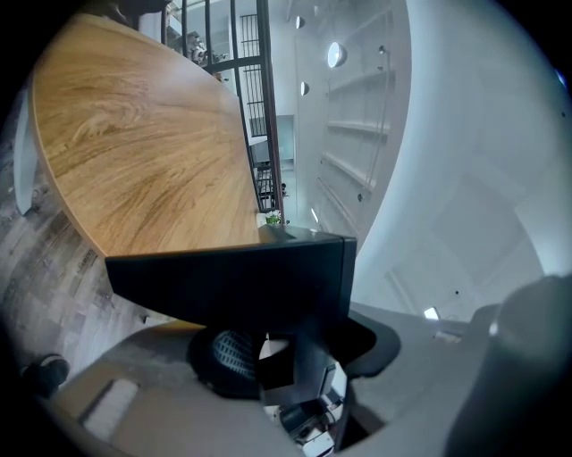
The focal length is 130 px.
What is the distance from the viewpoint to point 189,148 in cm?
23.1

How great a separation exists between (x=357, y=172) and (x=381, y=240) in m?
2.913

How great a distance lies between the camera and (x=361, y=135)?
325.0cm

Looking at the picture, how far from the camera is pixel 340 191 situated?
497.0 centimetres

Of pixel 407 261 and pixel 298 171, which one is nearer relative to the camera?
pixel 407 261

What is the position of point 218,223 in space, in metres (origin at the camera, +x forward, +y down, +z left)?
(0.375, -0.023, 0.213)

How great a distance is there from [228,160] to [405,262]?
3486 millimetres

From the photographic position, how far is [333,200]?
5475mm

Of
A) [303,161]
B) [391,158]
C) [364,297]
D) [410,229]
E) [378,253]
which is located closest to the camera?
[391,158]

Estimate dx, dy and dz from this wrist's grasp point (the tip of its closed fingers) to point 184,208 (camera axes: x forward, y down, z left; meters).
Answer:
(0.113, -0.098, 0.214)

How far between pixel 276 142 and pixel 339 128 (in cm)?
517.5

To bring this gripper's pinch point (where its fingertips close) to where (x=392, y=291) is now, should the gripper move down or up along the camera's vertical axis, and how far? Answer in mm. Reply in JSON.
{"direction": "down", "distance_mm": 1374}

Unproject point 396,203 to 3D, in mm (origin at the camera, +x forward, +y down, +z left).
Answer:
(1393, -350, -1309)

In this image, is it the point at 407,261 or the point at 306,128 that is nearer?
the point at 407,261

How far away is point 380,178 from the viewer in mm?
1339

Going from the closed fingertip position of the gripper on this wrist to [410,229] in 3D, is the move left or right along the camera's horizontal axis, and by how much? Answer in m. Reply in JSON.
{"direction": "right", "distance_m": 1.978}

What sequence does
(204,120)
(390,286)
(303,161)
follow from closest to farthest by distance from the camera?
(204,120) → (390,286) → (303,161)

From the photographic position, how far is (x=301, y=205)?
7706 mm

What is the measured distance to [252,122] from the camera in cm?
490.9

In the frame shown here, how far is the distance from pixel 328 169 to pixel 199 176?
6.415 metres

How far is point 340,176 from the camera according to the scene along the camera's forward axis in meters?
4.785

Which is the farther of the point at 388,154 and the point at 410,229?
the point at 410,229

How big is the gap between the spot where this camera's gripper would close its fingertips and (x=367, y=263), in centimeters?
269.9

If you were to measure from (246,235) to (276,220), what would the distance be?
0.350m

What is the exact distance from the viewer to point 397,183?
1210 millimetres

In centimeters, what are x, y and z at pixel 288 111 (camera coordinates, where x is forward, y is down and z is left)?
(482.9, -537.1, 7.8)

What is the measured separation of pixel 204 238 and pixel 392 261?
3.246 m
